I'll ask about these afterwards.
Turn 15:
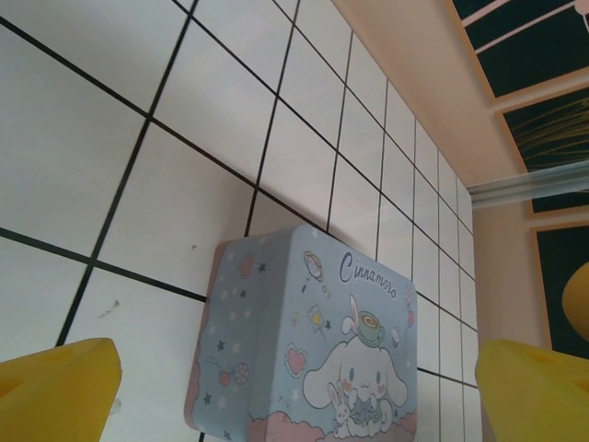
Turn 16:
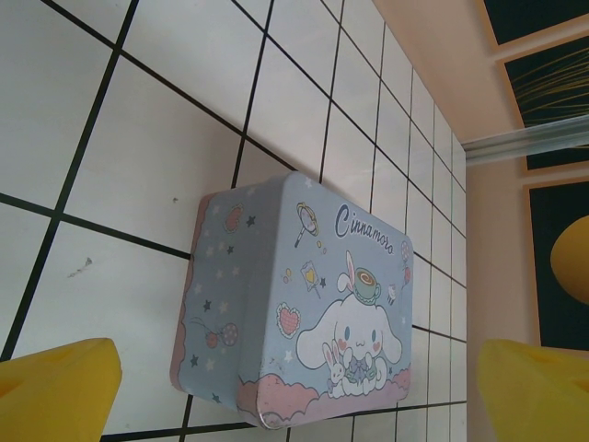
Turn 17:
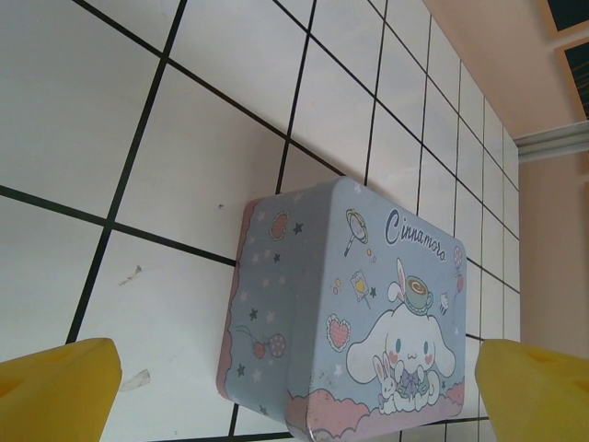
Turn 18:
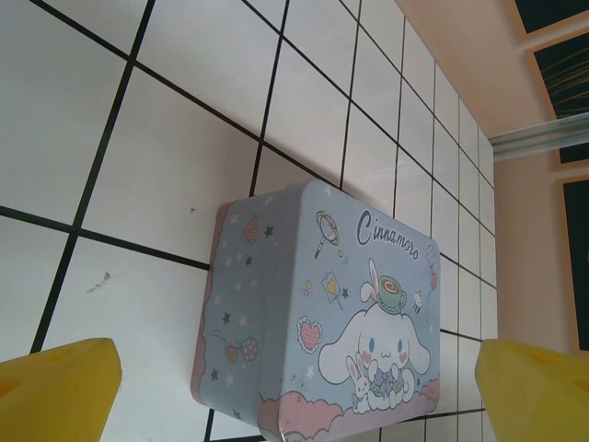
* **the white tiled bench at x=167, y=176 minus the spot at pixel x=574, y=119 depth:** -48.1 centimeters
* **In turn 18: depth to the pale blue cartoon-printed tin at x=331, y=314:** 18.8 centimeters
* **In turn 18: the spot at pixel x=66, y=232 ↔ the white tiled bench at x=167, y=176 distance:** 6.2 centimeters
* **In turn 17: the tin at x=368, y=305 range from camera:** 19.3 centimeters
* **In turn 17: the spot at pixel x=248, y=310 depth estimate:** 20.4 centimeters
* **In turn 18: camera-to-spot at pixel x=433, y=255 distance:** 28.9 centimeters
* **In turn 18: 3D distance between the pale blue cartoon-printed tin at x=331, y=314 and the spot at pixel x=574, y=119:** 76.6 centimeters
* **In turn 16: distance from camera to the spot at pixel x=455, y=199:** 69.1 centimeters
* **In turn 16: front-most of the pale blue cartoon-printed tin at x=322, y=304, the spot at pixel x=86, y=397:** the spot at pixel x=86, y=397
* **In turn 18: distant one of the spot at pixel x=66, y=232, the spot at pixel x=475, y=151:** the spot at pixel x=475, y=151
